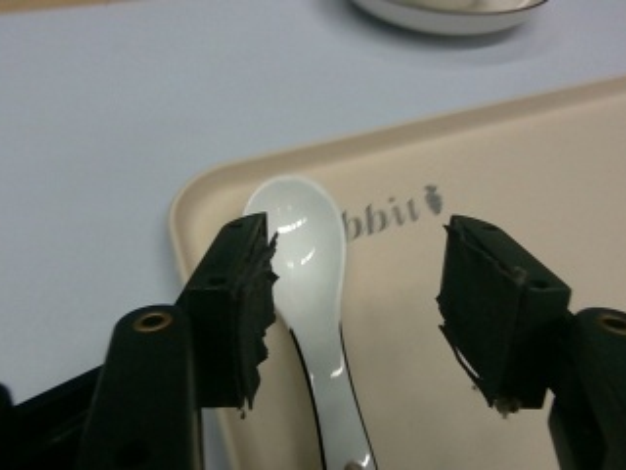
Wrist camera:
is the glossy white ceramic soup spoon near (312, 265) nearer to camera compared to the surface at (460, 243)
no
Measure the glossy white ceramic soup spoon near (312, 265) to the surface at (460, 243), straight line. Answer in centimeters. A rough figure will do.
9 centimeters
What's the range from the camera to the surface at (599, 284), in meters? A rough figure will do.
The surface at (599, 284) sits about 0.19 meters away.
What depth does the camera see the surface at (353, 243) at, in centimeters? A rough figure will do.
19 centimeters.
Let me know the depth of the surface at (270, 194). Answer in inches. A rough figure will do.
Roughly 8 inches.
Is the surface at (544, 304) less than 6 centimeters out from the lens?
no
